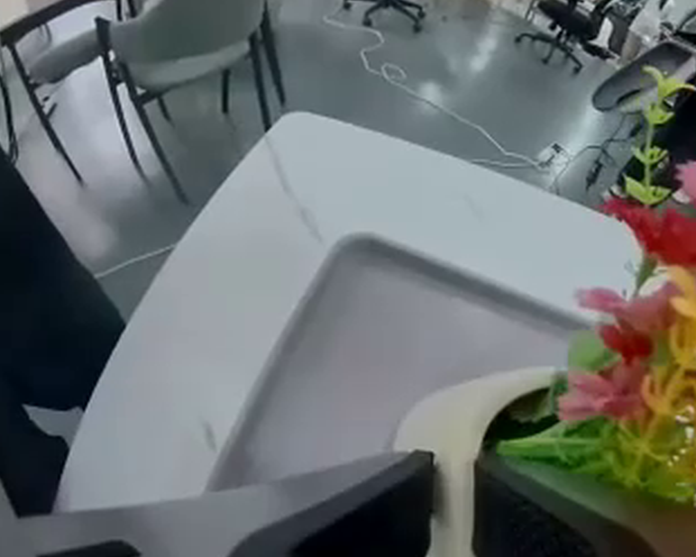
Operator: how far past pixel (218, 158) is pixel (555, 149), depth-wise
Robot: 23.8 centimetres
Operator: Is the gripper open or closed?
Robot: The gripper is partly open, with its jaws on either side of the pale rim.
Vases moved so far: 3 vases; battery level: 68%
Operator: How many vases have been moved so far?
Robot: So far, 3 vases have been moved.
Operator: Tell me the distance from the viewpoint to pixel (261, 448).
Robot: 19.2 centimetres
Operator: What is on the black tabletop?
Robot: The tabletop is white, not black.
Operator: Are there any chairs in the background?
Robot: Yes, there are chairs on the floor beyond the table.
